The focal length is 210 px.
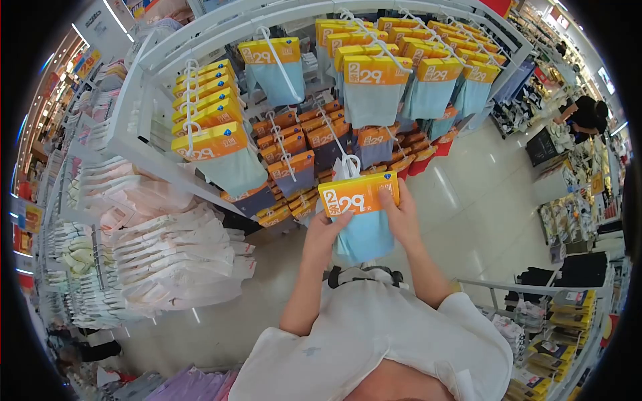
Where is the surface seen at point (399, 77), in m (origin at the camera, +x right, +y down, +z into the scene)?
(0.154, -0.271, 0.345)

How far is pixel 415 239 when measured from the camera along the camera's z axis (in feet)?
1.136

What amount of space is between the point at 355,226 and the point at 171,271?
54.4cm

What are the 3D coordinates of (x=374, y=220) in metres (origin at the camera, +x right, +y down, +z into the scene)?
(0.089, 0.023, 0.365)

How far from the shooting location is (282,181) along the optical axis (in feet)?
2.124

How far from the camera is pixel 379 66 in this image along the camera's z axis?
1.039 ft

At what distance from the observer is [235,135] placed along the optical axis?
0.991ft

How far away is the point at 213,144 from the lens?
0.987 feet

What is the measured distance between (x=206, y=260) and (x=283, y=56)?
62.9 centimetres

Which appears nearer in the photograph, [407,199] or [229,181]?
[407,199]

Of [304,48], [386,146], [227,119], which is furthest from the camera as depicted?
[386,146]

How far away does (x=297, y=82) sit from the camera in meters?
0.439

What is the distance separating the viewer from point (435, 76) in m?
0.357

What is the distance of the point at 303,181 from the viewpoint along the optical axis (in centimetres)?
66.6

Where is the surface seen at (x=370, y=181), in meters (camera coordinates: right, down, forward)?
(0.074, -0.044, 0.333)

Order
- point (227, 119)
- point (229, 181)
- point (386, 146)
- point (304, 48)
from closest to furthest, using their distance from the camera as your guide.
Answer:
point (227, 119), point (229, 181), point (304, 48), point (386, 146)

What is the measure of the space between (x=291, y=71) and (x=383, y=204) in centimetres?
38.0

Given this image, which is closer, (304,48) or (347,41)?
(347,41)

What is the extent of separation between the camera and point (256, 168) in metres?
0.409

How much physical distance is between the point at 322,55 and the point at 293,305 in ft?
1.907

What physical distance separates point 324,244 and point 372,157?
437 millimetres

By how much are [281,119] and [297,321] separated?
0.573m
